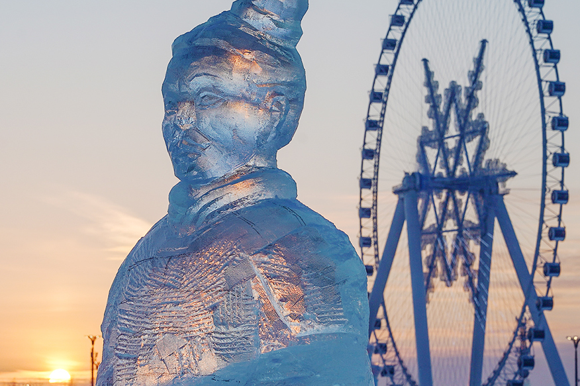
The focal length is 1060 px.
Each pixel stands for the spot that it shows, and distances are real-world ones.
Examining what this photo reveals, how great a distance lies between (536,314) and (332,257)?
29.7 metres

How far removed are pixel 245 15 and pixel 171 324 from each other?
585 mm

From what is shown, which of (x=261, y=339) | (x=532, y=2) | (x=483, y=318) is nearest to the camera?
(x=261, y=339)

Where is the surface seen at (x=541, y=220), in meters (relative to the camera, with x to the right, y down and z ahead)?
(6.79, 0.74, 28.98)

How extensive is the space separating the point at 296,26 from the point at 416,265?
30.4m

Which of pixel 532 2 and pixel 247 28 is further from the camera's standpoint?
pixel 532 2

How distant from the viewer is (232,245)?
1746 millimetres

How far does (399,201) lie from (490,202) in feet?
8.91

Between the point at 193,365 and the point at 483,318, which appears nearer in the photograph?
the point at 193,365

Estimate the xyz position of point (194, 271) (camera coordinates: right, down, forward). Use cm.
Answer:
(-16, 13, 177)

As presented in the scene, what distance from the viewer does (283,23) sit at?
6.45ft

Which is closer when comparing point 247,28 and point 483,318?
point 247,28

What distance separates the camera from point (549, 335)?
34140mm

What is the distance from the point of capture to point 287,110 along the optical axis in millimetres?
1959

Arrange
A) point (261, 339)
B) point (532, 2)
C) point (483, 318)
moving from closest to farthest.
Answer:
point (261, 339) < point (532, 2) < point (483, 318)

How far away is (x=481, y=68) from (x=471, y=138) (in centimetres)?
212

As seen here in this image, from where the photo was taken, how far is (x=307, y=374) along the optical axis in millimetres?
1626

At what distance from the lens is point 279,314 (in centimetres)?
168

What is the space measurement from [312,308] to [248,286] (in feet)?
0.37

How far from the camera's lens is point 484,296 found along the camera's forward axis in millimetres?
32425

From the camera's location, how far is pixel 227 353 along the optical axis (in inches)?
66.9

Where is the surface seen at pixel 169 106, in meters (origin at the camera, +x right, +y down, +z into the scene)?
(-0.22, -0.16, 1.93)

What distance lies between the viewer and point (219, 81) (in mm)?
1872
